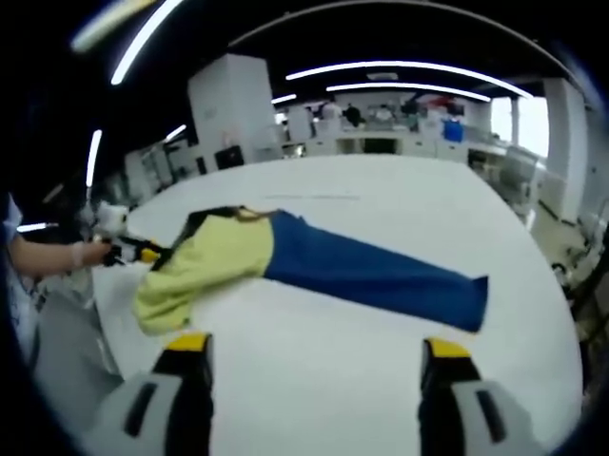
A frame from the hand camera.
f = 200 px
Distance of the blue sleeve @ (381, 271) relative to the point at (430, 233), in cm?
approximately 14.7 centimetres

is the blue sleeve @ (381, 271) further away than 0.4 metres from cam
no

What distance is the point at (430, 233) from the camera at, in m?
approximately 0.318 metres

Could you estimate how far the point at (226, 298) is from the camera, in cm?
approximately 26.3 centimetres

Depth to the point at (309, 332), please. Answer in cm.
approximately 20.4 centimetres

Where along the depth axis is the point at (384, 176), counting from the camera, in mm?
approximately 615 millimetres

